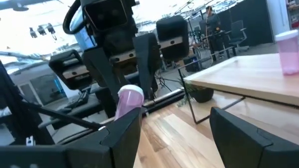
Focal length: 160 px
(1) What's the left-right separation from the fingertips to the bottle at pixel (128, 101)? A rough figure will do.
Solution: It comes to 4 centimetres to the left.
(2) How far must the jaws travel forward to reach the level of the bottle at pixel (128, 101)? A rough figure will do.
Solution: Something like 5 centimetres.
